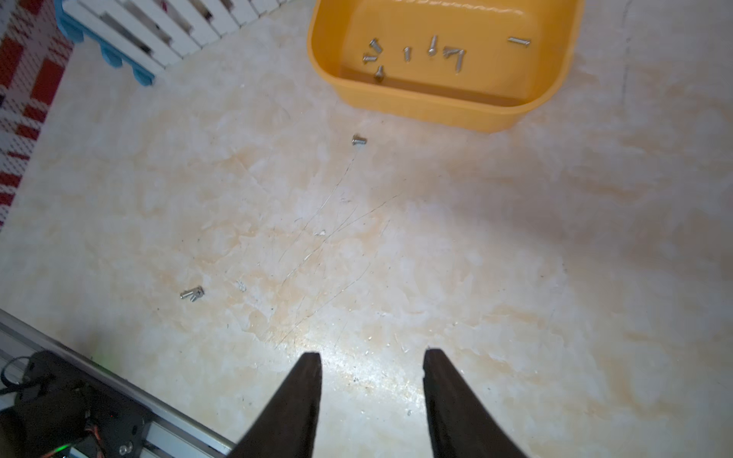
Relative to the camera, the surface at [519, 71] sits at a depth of 286 millimetres.
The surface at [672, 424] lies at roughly 230 millimetres from the camera.
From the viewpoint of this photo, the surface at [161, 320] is 327 millimetres away.
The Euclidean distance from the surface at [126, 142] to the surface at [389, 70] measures 387 millimetres.
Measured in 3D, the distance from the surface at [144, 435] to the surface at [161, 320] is 123 millimetres.
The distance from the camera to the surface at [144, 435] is 306 millimetres.
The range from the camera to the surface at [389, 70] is 312 millimetres.
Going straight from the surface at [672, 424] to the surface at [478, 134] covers 307 millimetres.
